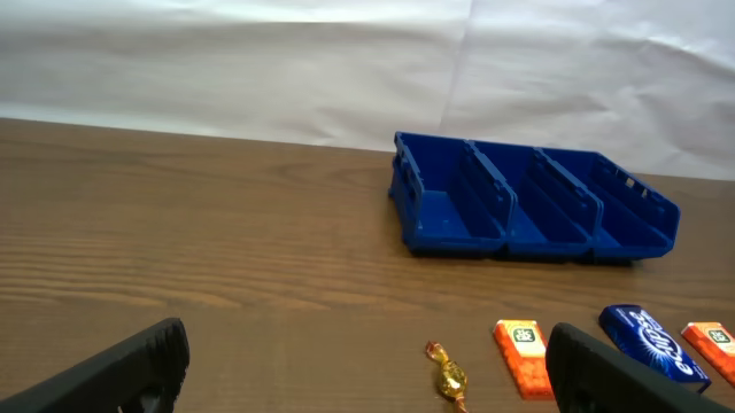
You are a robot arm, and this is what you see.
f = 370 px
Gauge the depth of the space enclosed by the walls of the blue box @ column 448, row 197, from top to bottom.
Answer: about 77mm
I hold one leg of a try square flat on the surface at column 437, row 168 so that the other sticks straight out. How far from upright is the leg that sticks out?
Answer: about 86°
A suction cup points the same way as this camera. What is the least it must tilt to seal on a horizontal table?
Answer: about 58°
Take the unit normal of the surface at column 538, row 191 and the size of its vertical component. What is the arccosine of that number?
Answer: about 86°
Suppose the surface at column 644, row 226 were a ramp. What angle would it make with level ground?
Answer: about 83°
